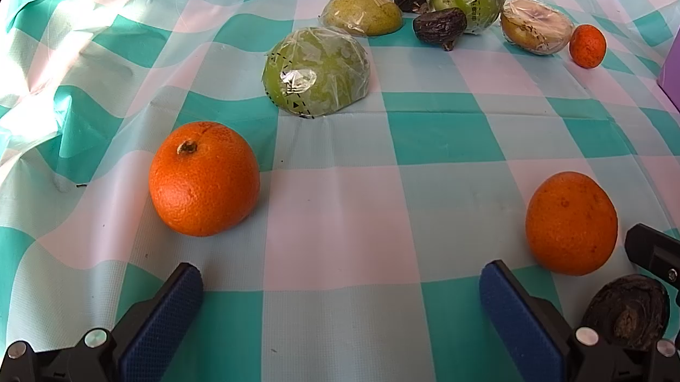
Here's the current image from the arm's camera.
Dragging the mouse pointer from the plastic-wrapped green fruit at <317, 71> to the small orange at <588, 41> in this image, which way would it move, right or left? -> right
If a caption for this image read 'the plastic-wrapped green fruit at <317, 71> is on the right, the small orange at <588, 41> is on the left', would the caption contain an error? -> yes
